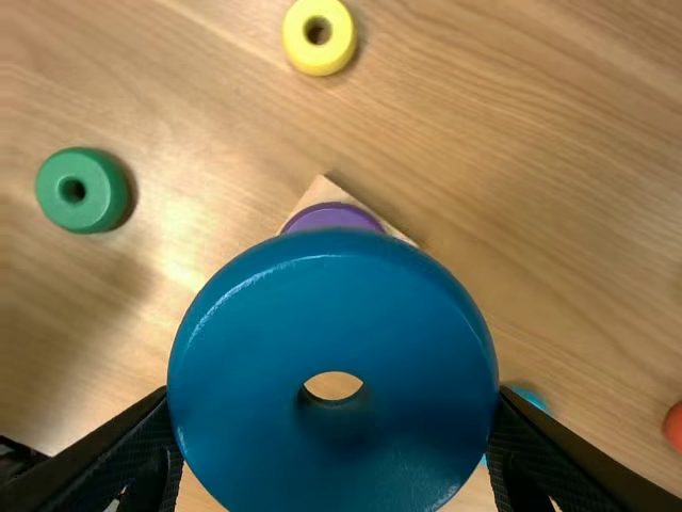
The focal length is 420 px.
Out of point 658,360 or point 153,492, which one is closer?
point 153,492

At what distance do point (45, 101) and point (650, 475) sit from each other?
531 millimetres

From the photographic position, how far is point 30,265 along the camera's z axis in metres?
0.298

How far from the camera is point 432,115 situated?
28.4cm

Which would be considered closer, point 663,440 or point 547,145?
point 547,145

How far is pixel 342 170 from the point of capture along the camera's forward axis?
0.289m

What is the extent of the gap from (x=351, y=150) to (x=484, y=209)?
4.06 inches

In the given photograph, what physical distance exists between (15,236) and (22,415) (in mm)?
138

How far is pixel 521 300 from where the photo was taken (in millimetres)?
303

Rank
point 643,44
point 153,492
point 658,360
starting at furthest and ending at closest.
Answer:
point 658,360
point 643,44
point 153,492

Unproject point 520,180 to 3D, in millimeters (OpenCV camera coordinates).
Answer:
(131, -54, 290)

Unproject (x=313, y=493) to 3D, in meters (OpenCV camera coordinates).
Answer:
(-0.004, 0.047, 0.081)

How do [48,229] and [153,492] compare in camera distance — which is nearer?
[153,492]

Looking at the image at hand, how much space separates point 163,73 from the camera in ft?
0.917

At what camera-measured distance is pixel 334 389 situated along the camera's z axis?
12.22 inches

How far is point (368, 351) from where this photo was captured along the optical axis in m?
0.073

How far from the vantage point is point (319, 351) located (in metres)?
0.074

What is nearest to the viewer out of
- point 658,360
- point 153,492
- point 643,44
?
point 153,492

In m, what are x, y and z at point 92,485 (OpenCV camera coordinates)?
(-0.034, 0.032, 0.058)

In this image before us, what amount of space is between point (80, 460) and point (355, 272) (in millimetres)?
50

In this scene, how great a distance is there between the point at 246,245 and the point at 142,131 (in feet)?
0.350

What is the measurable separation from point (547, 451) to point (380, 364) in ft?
0.097

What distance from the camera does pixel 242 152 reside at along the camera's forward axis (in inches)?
11.31
